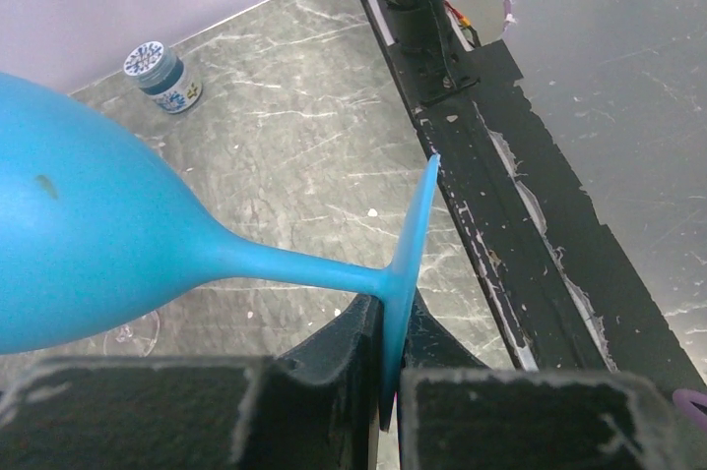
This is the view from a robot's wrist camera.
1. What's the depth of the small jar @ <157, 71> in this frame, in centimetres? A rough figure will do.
52 cm
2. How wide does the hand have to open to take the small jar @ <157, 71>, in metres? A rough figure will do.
0.06 m
